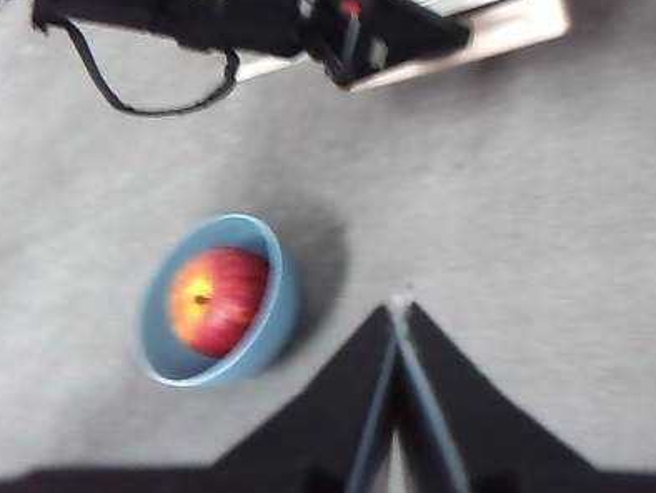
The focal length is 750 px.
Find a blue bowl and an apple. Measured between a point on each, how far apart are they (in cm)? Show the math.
Blue bowl: pixel (175, 363), depth ≈ 50.1 cm
Apple: pixel (215, 292), depth ≈ 48.3 cm
Offset in the image plane ≈ 5.9 cm
Depth offset = 50.1 - 48.3 = 1.8 cm
Distance = √(offset in the image plane² + depth offset²) = √(5.9² + 1.8²) = 6.2 cm
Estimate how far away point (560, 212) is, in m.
0.459
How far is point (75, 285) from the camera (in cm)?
67.0
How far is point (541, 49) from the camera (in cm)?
52.6
